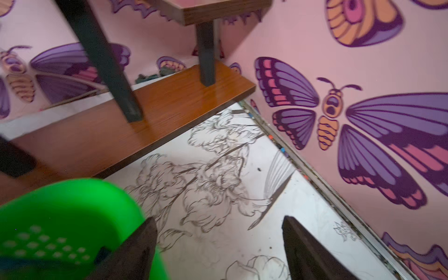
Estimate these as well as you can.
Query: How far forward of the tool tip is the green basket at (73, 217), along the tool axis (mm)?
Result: 20 millimetres
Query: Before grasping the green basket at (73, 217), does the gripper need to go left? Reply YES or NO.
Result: YES
